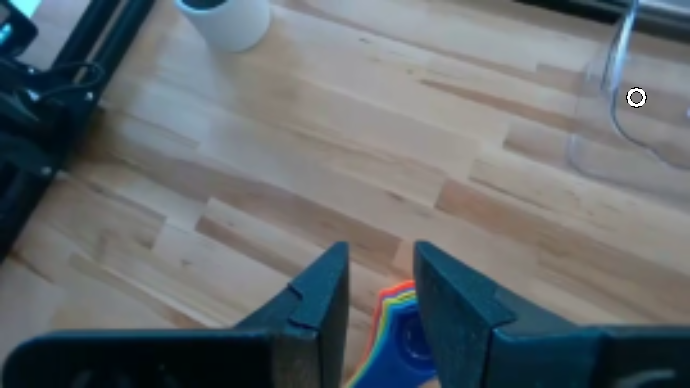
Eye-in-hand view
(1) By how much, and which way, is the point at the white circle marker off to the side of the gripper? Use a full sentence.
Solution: Laterally, the point at the white circle marker lies away from the gripper tips by 30.0 cm right.
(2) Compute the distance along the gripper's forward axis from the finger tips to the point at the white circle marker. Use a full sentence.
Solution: The axial distance from the jaws to the point at the white circle marker is 29.5 cm.
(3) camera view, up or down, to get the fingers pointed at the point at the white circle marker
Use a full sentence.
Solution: Pointing the TCP at the point at the white circle marker means moving it in the image up.
